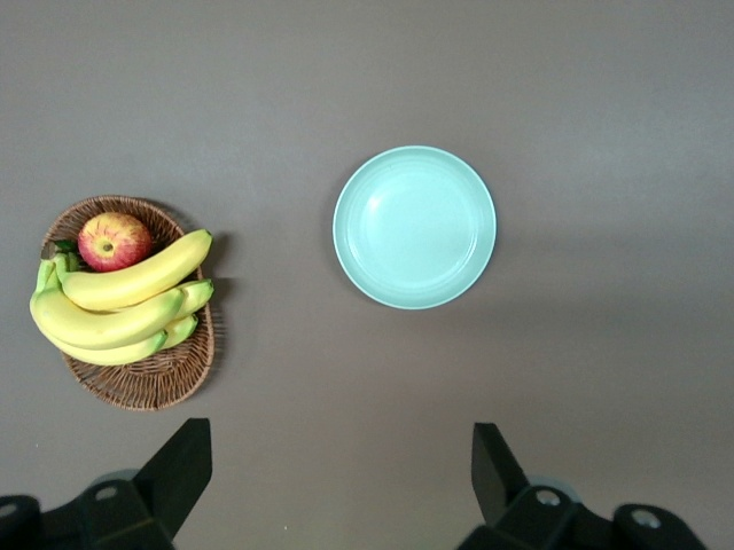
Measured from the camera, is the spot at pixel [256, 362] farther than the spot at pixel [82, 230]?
yes
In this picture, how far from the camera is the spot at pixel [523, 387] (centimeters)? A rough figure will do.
about 60 centimeters
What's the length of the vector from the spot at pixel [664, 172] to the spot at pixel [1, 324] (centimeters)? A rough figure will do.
about 89 centimeters
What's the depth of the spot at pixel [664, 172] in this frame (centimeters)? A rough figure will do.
about 55 centimeters
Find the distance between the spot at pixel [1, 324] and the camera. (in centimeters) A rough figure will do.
about 60 centimeters
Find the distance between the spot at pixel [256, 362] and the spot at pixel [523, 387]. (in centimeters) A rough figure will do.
about 36 centimeters
